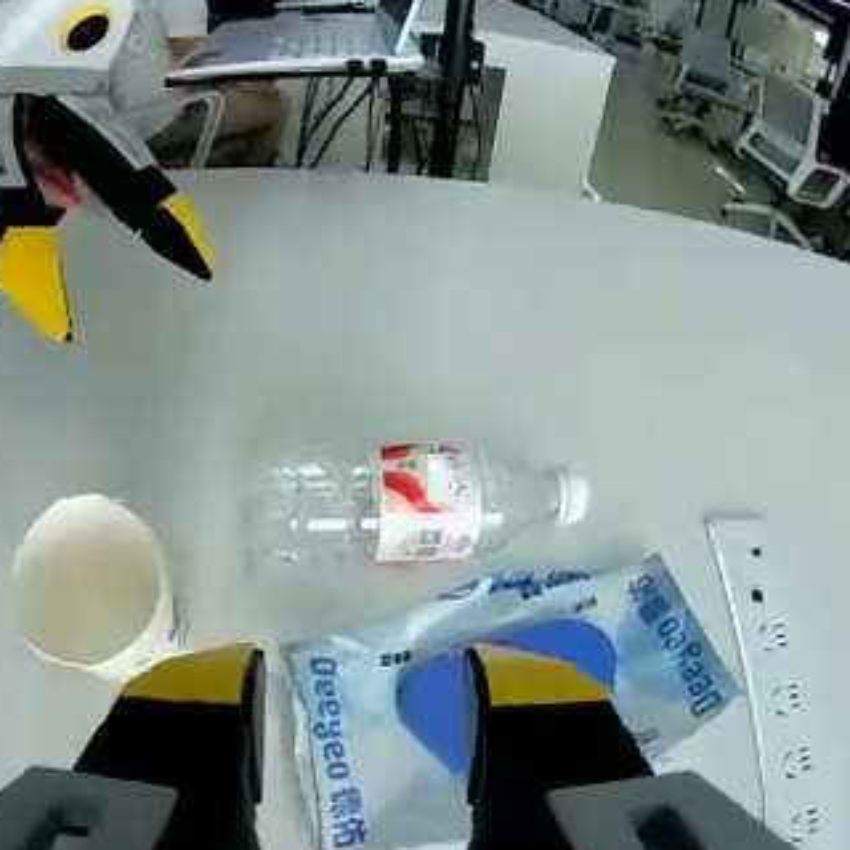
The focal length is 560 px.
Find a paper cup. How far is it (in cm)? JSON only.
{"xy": [94, 601], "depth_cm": 19.9}
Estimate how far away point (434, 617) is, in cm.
26.2
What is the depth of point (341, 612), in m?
0.270
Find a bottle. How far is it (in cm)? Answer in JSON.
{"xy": [402, 503], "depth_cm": 25.5}
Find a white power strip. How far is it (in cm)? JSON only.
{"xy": [784, 694], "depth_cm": 22.1}
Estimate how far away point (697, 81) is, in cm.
337.7
